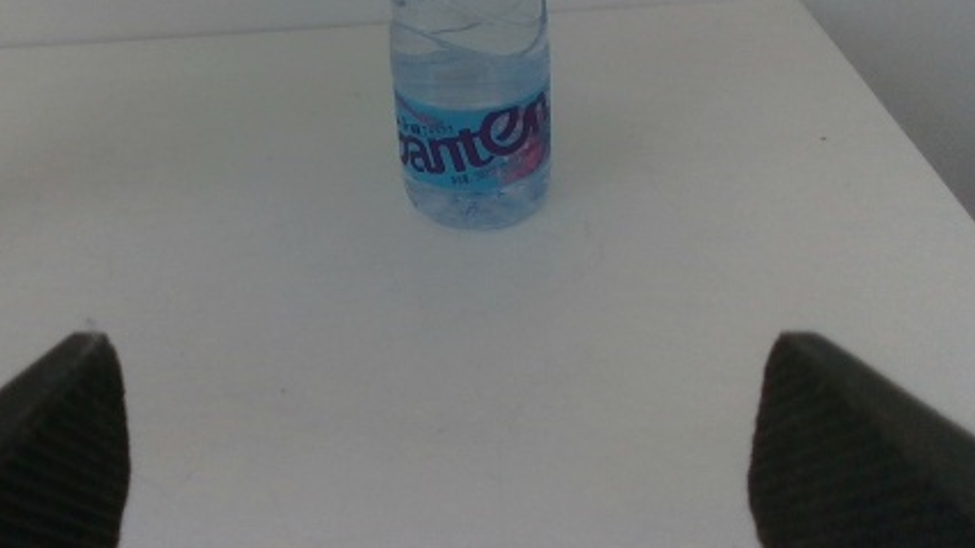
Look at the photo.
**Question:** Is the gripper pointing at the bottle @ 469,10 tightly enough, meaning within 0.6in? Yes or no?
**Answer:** No

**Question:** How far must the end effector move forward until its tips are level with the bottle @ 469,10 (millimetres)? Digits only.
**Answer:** 282

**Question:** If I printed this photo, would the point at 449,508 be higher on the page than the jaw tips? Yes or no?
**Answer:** No

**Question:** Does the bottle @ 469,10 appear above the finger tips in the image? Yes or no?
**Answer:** Yes

